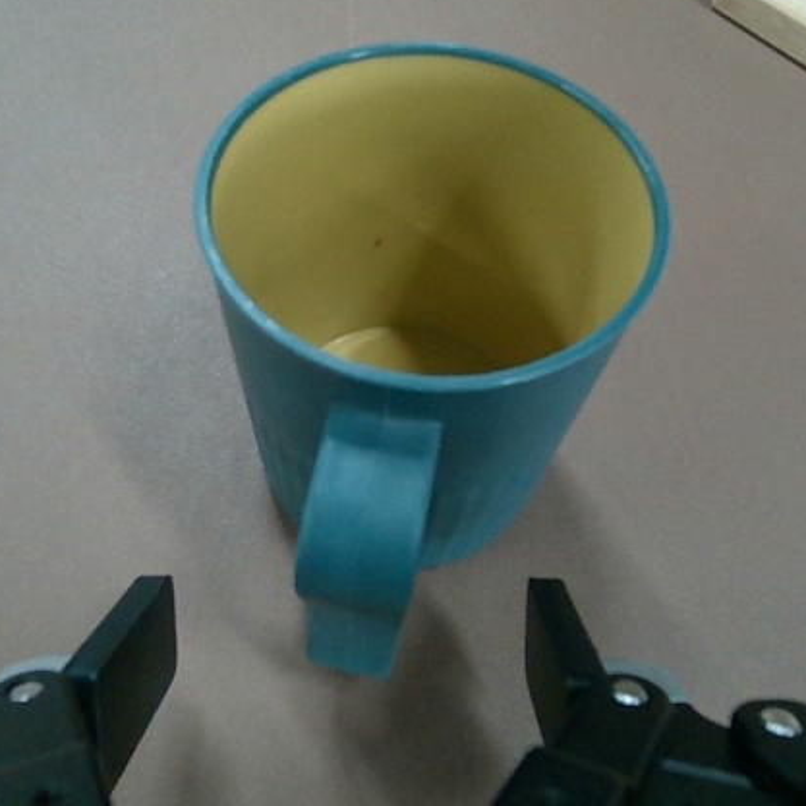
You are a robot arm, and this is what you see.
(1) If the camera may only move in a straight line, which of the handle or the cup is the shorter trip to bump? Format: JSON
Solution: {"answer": "the handle"}
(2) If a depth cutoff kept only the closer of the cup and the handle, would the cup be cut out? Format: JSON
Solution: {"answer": "yes"}
